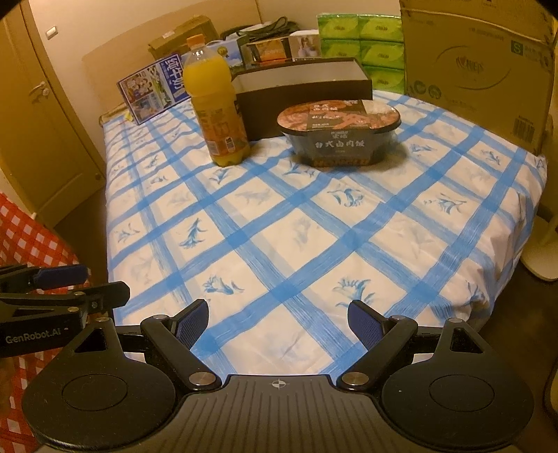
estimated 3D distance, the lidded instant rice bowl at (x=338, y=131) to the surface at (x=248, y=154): 0.223 meters
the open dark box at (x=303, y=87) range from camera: 0.447 meters
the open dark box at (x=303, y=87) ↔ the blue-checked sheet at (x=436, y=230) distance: 0.358 meters
